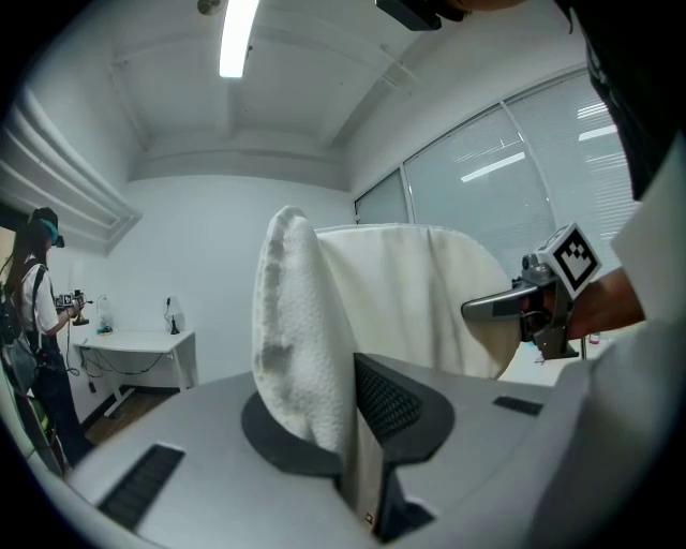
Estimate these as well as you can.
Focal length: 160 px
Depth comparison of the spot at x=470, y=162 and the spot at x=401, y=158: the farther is the spot at x=401, y=158.
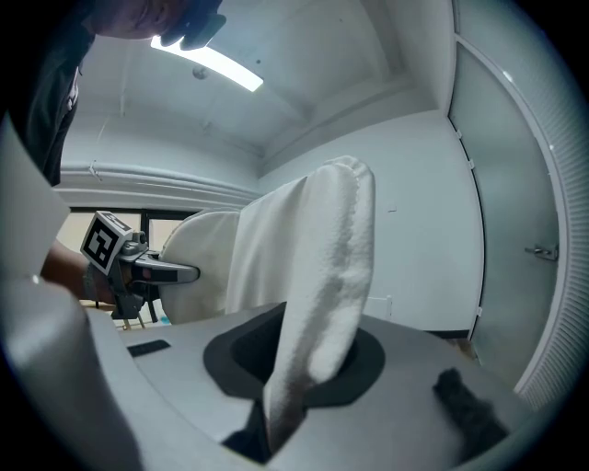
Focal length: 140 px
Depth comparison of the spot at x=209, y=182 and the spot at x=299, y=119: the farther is the spot at x=299, y=119.
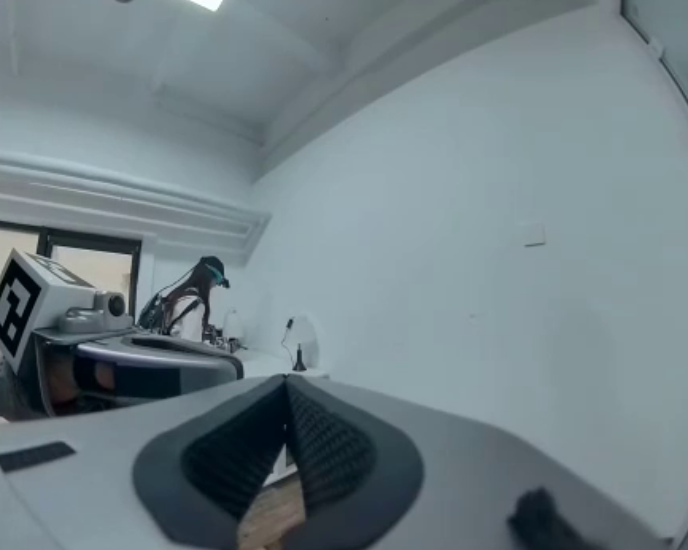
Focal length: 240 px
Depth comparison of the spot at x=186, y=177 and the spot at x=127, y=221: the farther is the spot at x=186, y=177.
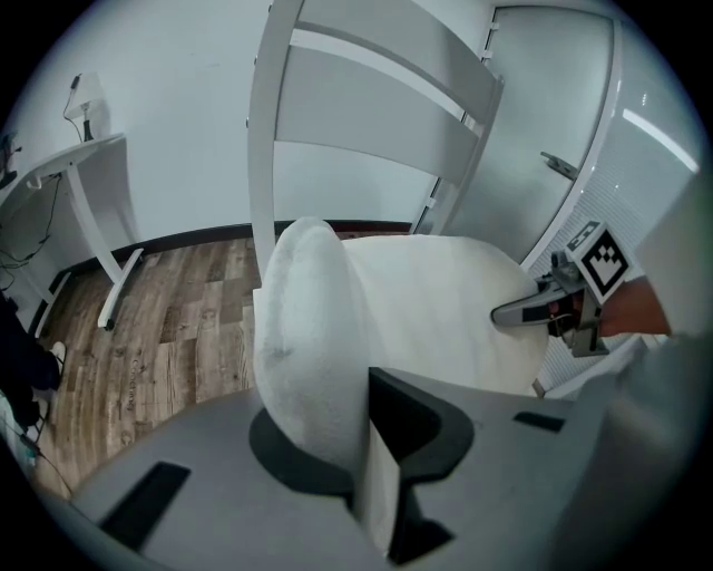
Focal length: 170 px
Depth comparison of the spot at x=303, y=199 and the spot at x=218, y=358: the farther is the spot at x=303, y=199.
